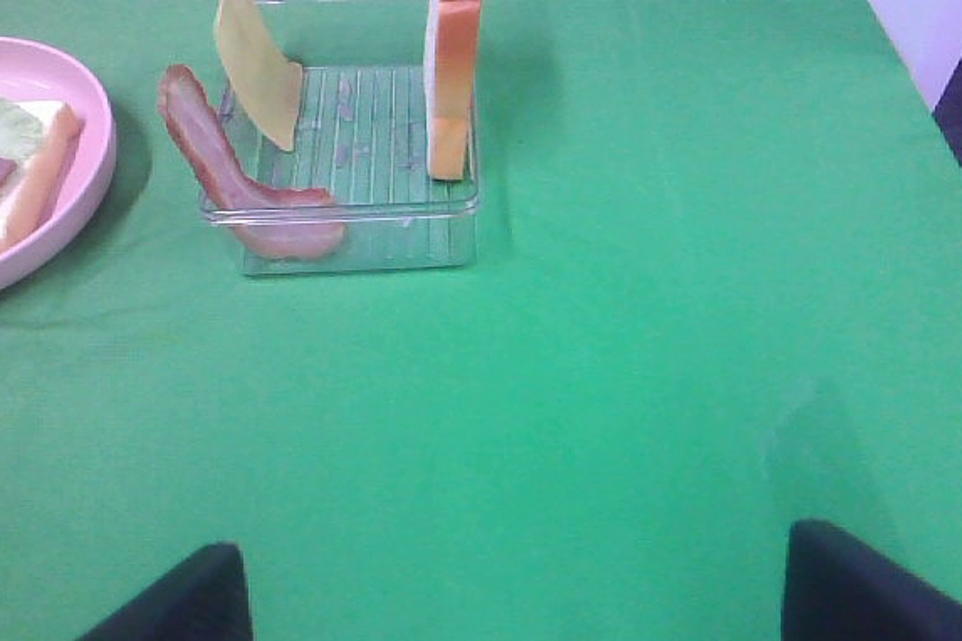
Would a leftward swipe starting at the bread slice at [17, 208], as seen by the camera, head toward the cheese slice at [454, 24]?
no
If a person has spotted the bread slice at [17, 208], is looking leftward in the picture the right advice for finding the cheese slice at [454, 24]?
no
